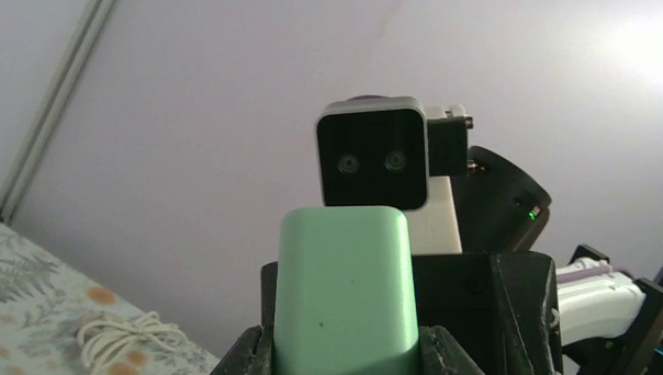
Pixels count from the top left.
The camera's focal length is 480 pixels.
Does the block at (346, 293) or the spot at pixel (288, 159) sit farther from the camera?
the spot at pixel (288, 159)
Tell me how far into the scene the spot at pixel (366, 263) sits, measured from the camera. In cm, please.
8.9 cm
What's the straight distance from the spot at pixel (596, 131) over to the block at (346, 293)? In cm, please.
76.4 cm
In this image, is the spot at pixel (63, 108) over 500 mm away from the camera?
yes
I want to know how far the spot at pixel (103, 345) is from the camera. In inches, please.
25.0 in
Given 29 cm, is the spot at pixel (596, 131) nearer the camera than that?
no
